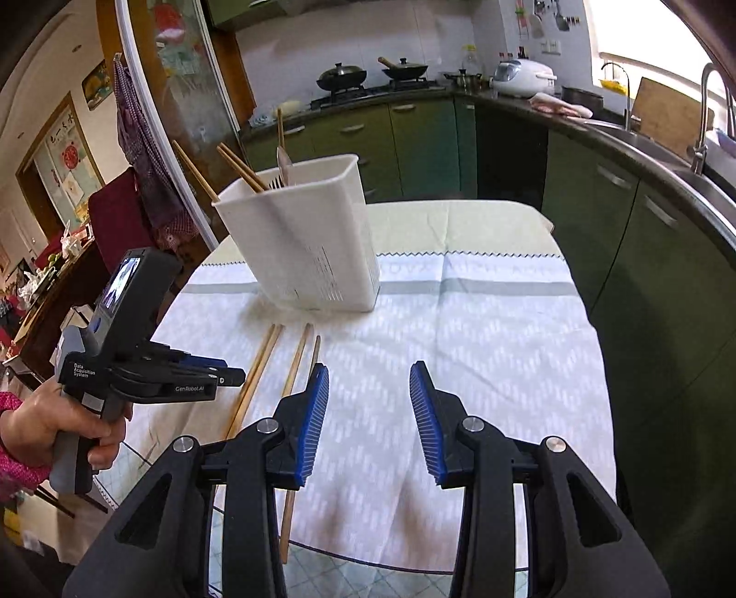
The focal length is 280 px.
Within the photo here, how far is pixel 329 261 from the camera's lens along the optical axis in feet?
0.85

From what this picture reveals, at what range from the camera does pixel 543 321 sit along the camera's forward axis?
251 millimetres

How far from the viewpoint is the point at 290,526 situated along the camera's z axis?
170 mm

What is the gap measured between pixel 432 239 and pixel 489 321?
0.16 m

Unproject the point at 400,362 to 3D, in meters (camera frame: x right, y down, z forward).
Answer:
(0.033, 0.055, 0.259)

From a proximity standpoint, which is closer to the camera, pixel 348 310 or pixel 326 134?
pixel 348 310

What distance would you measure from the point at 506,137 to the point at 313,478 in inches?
50.46

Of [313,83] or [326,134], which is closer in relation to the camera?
[326,134]

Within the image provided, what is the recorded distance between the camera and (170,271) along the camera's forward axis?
158mm

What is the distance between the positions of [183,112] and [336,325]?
49.34 inches

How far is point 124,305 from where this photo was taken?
0.418ft

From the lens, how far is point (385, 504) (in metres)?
0.17

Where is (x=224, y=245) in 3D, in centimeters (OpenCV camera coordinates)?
(-28.1, -11.7, 50.9)

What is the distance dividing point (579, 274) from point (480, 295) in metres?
0.73

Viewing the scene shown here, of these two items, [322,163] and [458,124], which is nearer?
[322,163]

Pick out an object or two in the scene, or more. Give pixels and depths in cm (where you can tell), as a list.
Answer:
- holder (313, 244): 24.8 cm
- white patterned cloth (483, 345): 25.0 cm
- red chair (115, 216)
- chopsticks (258, 368): 28.6 cm

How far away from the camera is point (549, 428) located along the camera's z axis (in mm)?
181

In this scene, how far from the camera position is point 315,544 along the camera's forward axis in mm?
157
